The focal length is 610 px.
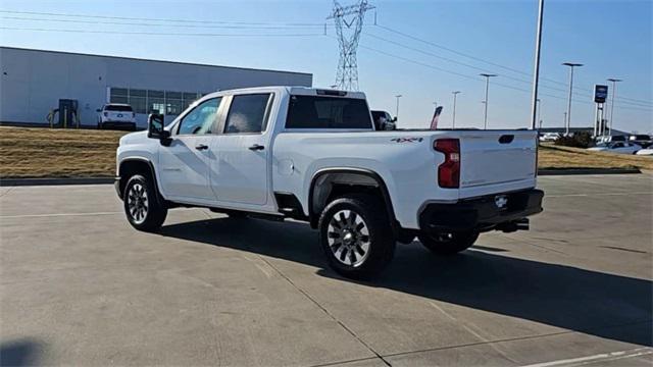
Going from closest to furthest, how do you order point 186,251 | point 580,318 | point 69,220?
point 580,318 → point 186,251 → point 69,220

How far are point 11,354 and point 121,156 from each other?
543 cm

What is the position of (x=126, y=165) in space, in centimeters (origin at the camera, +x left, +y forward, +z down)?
(305, 937, -27)

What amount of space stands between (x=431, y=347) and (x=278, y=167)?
3.15 m

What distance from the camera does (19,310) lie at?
513cm

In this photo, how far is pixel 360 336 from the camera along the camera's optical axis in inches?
184

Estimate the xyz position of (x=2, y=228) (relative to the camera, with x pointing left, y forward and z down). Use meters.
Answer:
(4.72, 8.95, 0.66)

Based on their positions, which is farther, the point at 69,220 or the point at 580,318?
the point at 69,220

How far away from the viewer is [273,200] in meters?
7.18

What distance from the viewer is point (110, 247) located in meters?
7.82

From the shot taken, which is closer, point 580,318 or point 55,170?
point 580,318

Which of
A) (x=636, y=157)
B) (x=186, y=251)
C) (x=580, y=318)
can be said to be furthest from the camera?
(x=636, y=157)

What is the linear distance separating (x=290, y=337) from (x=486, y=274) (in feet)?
9.87

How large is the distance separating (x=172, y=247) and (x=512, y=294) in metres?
4.25

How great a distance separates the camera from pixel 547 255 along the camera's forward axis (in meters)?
8.02

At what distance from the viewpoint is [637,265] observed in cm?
758

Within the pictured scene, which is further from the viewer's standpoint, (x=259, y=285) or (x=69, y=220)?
(x=69, y=220)

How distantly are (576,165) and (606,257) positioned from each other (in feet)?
67.3

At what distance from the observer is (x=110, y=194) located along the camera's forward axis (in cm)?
1425

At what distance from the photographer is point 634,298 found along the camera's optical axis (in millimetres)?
6043

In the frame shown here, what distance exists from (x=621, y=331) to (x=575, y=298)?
96 centimetres

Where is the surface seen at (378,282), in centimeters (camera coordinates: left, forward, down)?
(-53, 630, 102)

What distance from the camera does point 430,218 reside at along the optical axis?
224 inches
